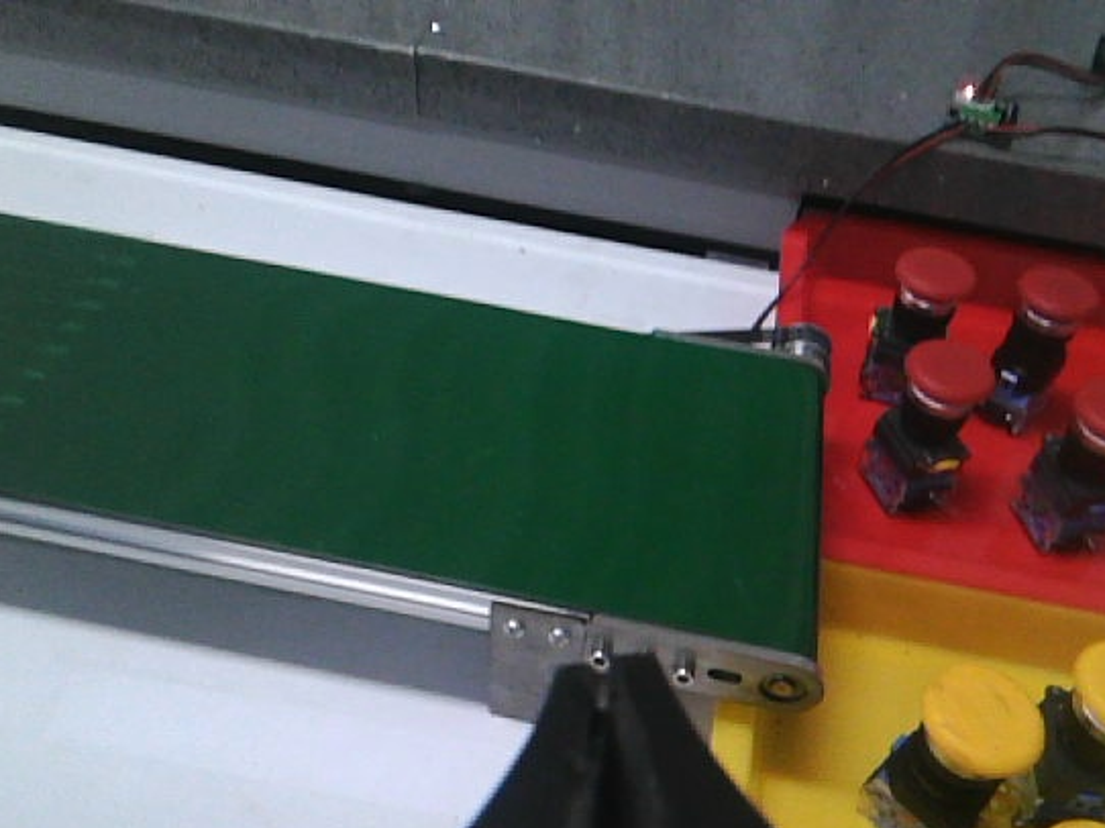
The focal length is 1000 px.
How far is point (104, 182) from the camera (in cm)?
60.1
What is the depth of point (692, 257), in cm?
60.0
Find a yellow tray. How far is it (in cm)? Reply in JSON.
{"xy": [896, 627], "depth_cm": 42.1}
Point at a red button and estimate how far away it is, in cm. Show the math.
Pixel: (936, 276)
Edge pixels: (896, 275), (975, 275)
Size in pixels = 975 - 896 = 79 px
True size ≈ 3.7 cm
Distance from the camera = focal length × true size / size in pixels = 1000 × 3.7 / 79 = 46.8 cm
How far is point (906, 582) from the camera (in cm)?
41.1
